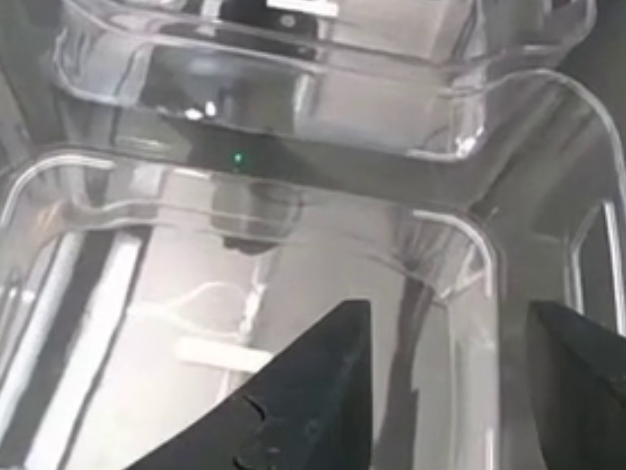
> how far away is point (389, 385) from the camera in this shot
The depth at point (389, 385) is 32.7 centimeters.
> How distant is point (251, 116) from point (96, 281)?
Going straight from point (96, 281) to point (251, 116) covers 11.3 centimeters.
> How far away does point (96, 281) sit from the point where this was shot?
Point (96, 281) appears at a camera distance of 33.0 centimeters.
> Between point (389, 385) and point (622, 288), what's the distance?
Point (389, 385) and point (622, 288) sit about 12.0 centimeters from each other.
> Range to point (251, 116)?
The distance between the lens and point (251, 116) is 37.7 centimeters.
